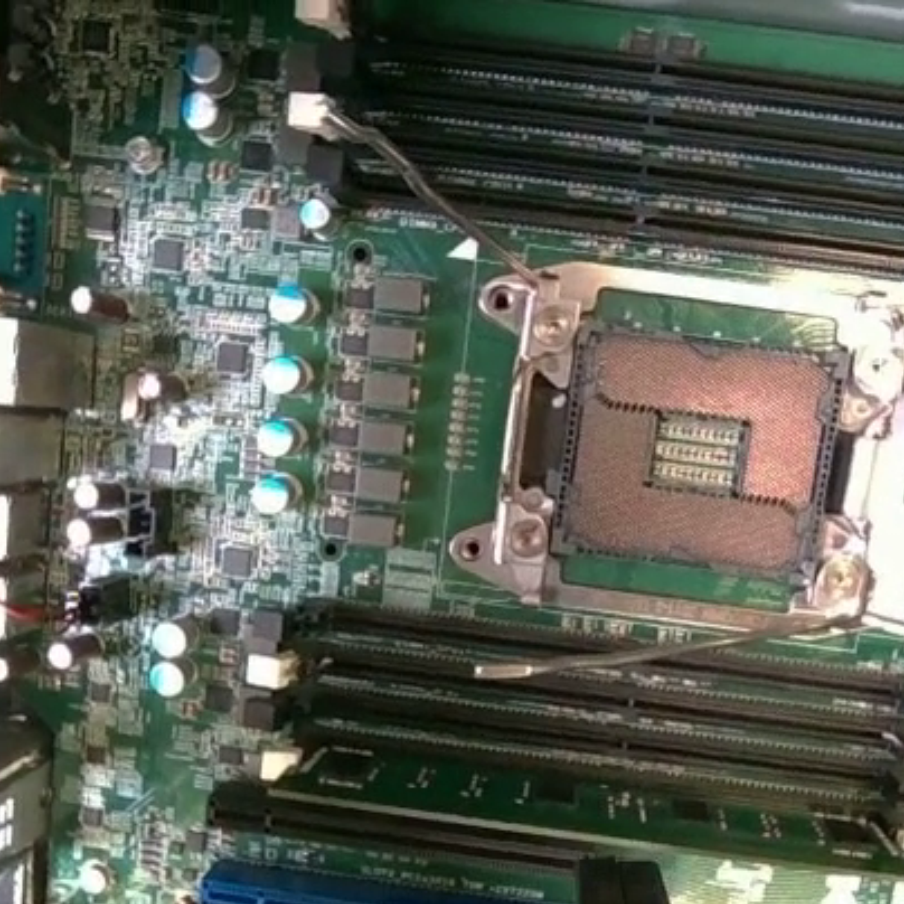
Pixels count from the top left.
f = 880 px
Prompt: Say the ram is blown rightward. Does it drift toward the edge or the middle of the image?
Response: the edge

Prompt: To drag the ram away from the centre of the photo, which way should it be pulled, left or right?
Response: right

Prompt: If someone viewed this photo upside down, would the empty processor socket look higher than the ram to them?
Response: no

Prompt: If we cropped this photo down to only its left half, would the empty processor socket still be in it?
Response: no

Prompt: To hold on to the empty processor socket with a single half-width crop, which side should I cut away, left or right?
Response: left

